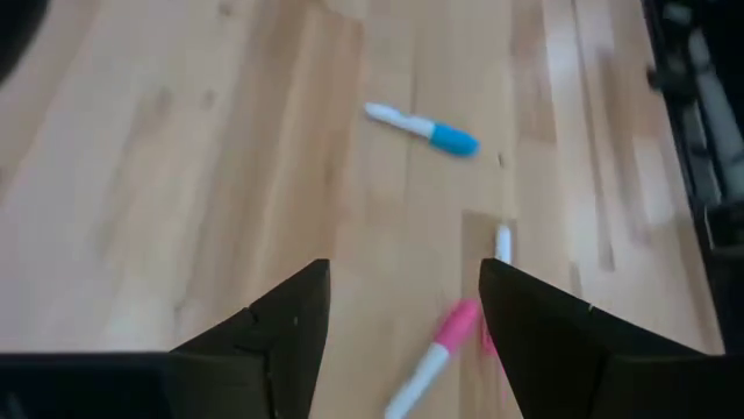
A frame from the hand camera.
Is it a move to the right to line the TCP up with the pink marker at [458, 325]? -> yes
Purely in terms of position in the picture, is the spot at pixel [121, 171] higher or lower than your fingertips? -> higher
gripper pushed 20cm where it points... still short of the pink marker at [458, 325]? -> no
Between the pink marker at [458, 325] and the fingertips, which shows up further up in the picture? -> the fingertips
